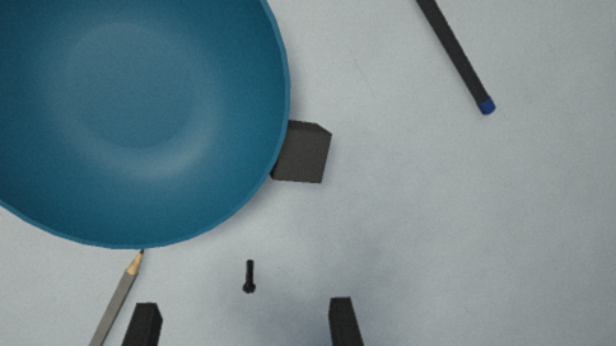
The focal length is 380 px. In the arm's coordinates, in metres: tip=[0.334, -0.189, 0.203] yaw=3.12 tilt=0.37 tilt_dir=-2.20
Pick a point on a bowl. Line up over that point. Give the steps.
Bowl: pixel (101, 73)
Where the gripper would land: (213, 187)
Gap right in the picture ≈ -0.055 m
Gap up in the picture ≈ 0.068 m
Picture right, in the arm's axes = (cos(yaw), sin(yaw)) = (cos(3.12), sin(3.12)) = (-1.000, 0.022)
Picture up, in the arm's axes = (-sin(yaw), cos(yaw)) = (-0.022, -1.000)
Move = gap right × picture right + gap up × picture up = -0.055 × (-1.000, 0.022) + 0.068 × (-0.022, -1.000) = (0.054, -0.069) m
New position = tip + move = (0.334, -0.189) + (0.054, -0.069) = (0.388, -0.258) m
Length of the move = √(0.054² + (-0.069)²) = 0.088 m
Lined up to begin with (within 0.02 m)? 0.088 ≥ 0.02, so no
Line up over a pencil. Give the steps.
Pencil: pixel (107, 319)
Where the gripper would land: (213, 187)
Gap right in the picture ≈ -0.086 m
Gap up in the picture ≈ -0.102 m
Picture right, in the arm's axes = (cos(yaw), sin(yaw)) = (cos(3.12), sin(3.12)) = (-1.000, 0.022)
Picture up, in the arm's axes = (-sin(yaw), cos(yaw)) = (-0.022, -1.000)
Move = gap right × picture right + gap up × picture up = -0.086 × (-1.000, 0.022) + (-0.102) × (-0.022, -1.000) = (0.088, 0.100) m
New position = tip + move = (0.334, -0.189) + (0.088, 0.100) = (0.422, -0.089) m
Length of the move = √(0.088² + 0.100²) = 0.133 m
Lined up to begin with (within 0.02 m)? 0.133 ≥ 0.02, so no
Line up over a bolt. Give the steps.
Bolt: pixel (248, 283)
Where the gripper would land: (213, 187)
Gap right in the picture ≈ 0.021 m
Gap up in the picture ≈ -0.090 m
Picture right, in the arm's axes = (cos(yaw), sin(yaw)) = (cos(3.12), sin(3.12)) = (-1.000, 0.022)
Picture up, in the arm's axes = (-sin(yaw), cos(yaw)) = (-0.022, -1.000)
Move = gap right × picture right + gap up × picture up = 0.021 × (-1.000, 0.022) + (-0.090) × (-0.022, -1.000) = (-0.019, 0.090) m
New position = tip + move = (0.334, -0.189) + (-0.019, 0.090) = (0.315, -0.099) m
Length of the move = √((-0.019)² + 0.090²) = 0.092 m
Lined up to begin with (within 0.02 m)? 0.092 ≥ 0.02, so no
